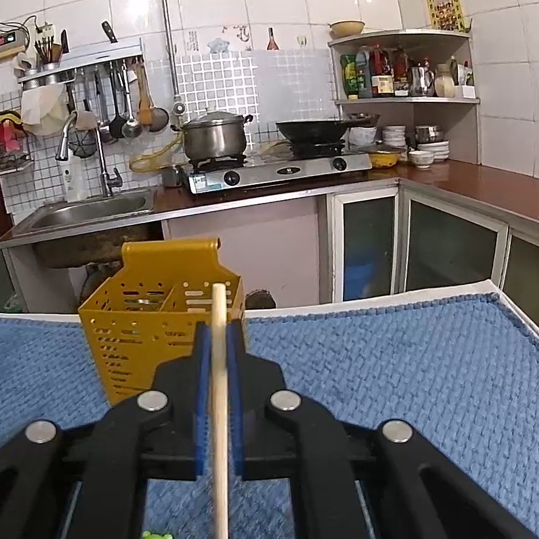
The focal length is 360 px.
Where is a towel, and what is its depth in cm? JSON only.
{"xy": [421, 379], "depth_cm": 33.7}
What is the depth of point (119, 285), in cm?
39.5
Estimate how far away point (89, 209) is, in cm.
140.0
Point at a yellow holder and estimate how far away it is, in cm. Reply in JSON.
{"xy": [133, 338], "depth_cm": 32.7}
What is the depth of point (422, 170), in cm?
135.0
